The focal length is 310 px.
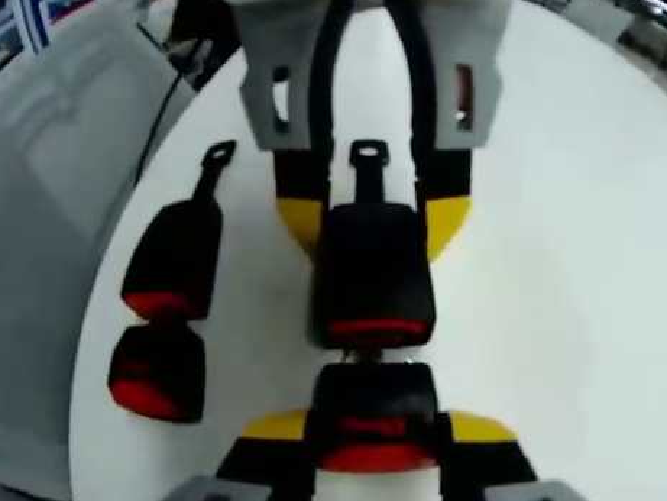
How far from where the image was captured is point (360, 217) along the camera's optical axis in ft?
0.495

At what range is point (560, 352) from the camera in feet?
0.411

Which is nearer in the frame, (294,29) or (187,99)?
(294,29)

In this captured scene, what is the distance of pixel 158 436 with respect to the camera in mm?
123

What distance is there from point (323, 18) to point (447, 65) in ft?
0.140

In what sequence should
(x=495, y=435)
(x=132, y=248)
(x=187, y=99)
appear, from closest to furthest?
1. (x=495, y=435)
2. (x=132, y=248)
3. (x=187, y=99)

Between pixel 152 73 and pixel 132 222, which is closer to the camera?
pixel 132 222

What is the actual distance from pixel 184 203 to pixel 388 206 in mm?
124

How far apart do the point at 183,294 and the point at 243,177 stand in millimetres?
112

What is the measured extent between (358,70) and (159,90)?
0.758ft

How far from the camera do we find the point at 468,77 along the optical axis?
86mm

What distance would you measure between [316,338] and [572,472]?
0.157m

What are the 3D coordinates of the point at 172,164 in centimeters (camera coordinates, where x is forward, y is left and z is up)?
(24.4, 14.7, 8.0)

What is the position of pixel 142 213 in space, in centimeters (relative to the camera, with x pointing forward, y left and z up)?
(21.5, 15.7, 3.3)

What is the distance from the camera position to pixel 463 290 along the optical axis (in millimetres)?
153

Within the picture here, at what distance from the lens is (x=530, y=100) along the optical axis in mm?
266

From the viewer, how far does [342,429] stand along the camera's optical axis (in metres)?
0.097

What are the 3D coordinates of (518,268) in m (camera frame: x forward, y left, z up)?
(0.156, -0.108, -0.009)

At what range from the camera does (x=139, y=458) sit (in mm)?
116

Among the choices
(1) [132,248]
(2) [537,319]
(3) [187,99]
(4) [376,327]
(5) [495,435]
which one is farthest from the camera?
(3) [187,99]

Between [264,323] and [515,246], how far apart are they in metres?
0.154

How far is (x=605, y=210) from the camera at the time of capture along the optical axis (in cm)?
17.5

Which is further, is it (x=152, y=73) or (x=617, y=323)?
(x=152, y=73)
